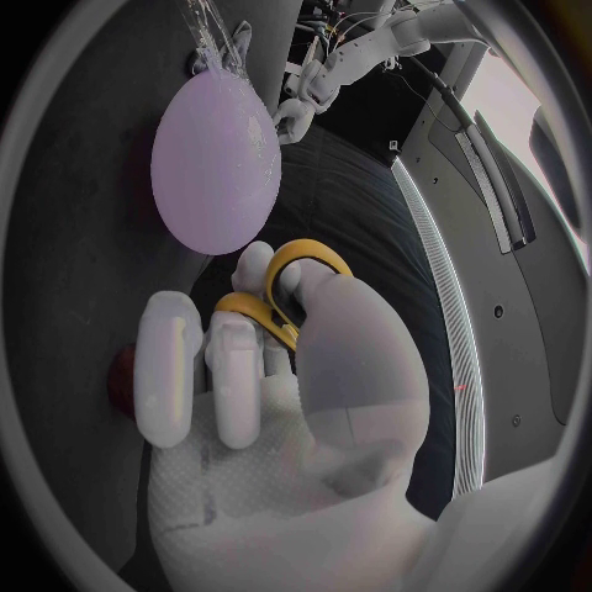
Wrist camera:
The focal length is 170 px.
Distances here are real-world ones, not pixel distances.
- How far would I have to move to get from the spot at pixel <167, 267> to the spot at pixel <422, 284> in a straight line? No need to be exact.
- 163 centimeters.
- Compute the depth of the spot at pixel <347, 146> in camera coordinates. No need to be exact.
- 193 centimeters.
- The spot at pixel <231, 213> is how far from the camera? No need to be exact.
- 15 centimeters.
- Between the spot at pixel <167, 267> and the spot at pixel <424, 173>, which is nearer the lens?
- The spot at pixel <167, 267>.
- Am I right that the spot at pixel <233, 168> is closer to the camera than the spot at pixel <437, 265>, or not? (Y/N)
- Y.
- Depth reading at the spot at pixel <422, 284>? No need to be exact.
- 117 centimeters.
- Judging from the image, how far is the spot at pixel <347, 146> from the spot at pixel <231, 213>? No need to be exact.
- 256 centimeters.
